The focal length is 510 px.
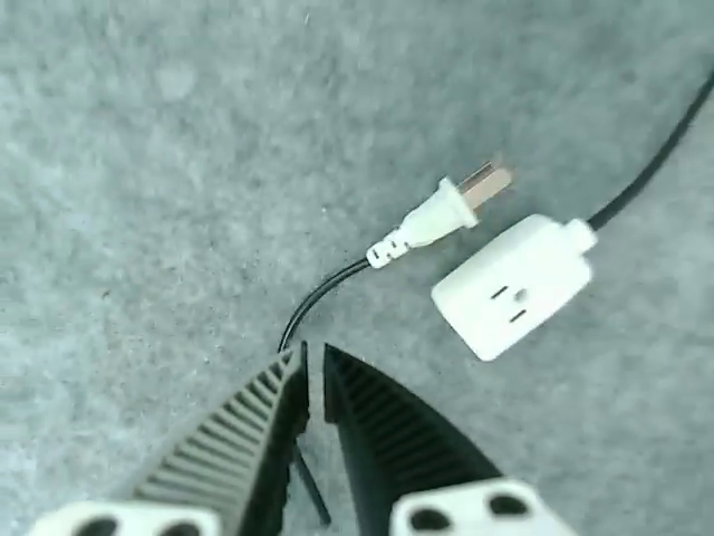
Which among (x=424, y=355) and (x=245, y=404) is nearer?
(x=245, y=404)

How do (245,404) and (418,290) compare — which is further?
(418,290)

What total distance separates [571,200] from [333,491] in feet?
0.54

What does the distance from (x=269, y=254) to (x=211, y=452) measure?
0.11 meters

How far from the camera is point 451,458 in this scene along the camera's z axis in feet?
0.28

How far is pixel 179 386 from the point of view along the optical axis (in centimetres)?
21.5

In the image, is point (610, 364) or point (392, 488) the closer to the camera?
point (392, 488)

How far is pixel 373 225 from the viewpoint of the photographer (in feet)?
0.62

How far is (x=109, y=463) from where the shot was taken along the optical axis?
0.755 feet

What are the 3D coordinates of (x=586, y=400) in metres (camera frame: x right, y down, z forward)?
(0.101, 0.057, 0.214)

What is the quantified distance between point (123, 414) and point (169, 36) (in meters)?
0.15

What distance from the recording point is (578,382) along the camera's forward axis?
0.21m

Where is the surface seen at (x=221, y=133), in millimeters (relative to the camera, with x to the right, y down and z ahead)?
(-43, -45, 178)

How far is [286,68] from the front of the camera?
0.554 feet

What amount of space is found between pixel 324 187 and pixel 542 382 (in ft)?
0.40

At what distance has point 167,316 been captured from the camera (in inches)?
7.97

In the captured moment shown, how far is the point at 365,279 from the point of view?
0.632 ft

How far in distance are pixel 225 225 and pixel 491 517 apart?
0.14 meters

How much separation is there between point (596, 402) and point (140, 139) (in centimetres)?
20.7

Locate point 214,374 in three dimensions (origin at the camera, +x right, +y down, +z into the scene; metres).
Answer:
(-0.055, 0.046, 0.212)

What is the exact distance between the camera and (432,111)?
0.17 meters
